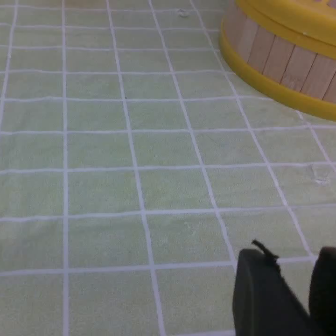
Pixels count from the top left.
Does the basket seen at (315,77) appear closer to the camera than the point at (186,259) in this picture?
no
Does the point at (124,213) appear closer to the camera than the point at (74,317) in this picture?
no
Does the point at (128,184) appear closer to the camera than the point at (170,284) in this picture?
no
